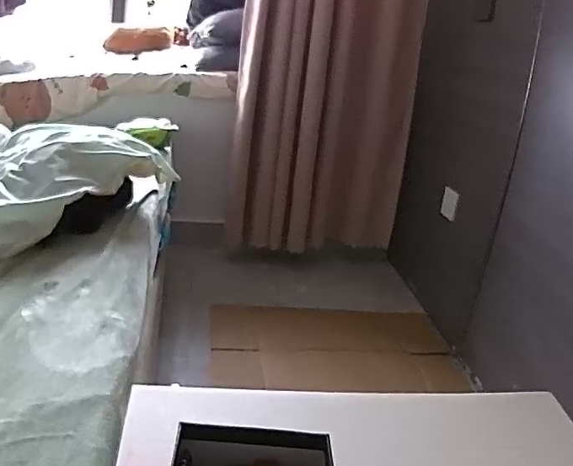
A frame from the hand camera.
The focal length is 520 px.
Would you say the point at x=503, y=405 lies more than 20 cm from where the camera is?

Yes

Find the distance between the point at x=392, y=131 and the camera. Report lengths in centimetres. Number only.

175.7

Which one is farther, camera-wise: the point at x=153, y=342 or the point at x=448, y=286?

point at x=448, y=286

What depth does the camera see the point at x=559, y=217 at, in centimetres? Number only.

99.4

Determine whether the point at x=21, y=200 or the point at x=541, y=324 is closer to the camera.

point at x=21, y=200

